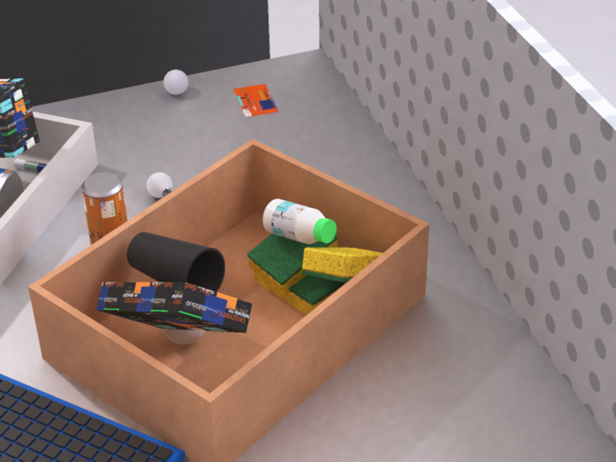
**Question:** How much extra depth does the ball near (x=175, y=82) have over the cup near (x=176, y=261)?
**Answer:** The depth of the ball near (x=175, y=82) exceeds that of the cup near (x=176, y=261) by 51 cm.

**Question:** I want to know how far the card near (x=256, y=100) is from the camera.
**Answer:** The card near (x=256, y=100) sits 207 cm from the camera.

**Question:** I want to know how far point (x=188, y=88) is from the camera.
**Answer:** The distance from the camera to point (x=188, y=88) comes out to 211 cm.

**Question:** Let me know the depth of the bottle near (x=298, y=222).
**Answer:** The camera depth at the bottle near (x=298, y=222) is 163 cm.

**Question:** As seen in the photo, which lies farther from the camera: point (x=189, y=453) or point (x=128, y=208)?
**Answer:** Given point (x=189, y=453) and point (x=128, y=208), the farther one from the lens is point (x=128, y=208).

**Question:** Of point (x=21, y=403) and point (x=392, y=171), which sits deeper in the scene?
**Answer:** Of the pair point (x=21, y=403) and point (x=392, y=171), the one farther out is point (x=392, y=171).

